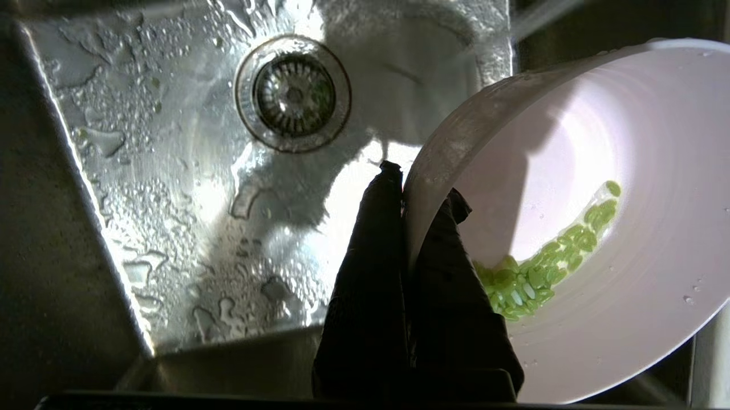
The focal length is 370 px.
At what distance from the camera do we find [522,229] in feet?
0.550

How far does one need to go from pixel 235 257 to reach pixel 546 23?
404mm

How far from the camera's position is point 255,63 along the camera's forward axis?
0.385 meters

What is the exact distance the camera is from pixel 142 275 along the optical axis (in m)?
0.448

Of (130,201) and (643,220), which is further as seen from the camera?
(130,201)

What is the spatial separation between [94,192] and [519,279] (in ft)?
1.475

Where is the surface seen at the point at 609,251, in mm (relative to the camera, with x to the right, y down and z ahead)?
(110, 19, 168)

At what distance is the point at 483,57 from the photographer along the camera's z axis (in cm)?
39.4

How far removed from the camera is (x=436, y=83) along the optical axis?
1.312ft

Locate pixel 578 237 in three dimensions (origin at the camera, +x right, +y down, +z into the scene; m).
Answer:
(0.097, 0.013, 0.169)

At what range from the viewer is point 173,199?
16.70 inches

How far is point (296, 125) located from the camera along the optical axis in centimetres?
40.8

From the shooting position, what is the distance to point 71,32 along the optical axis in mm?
366

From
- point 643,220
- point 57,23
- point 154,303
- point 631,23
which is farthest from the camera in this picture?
point 154,303

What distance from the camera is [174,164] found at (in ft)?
1.352

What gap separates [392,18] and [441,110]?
0.354 feet

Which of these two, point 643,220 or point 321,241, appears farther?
point 321,241

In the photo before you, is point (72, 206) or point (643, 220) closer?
point (643, 220)

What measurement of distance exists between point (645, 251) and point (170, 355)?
1.681ft

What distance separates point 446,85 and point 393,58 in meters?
0.064

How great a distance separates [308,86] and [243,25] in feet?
0.280

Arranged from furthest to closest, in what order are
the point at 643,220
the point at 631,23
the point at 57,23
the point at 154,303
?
the point at 154,303
the point at 57,23
the point at 631,23
the point at 643,220

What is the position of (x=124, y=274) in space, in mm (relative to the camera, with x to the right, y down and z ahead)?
(-290, 78, 443)
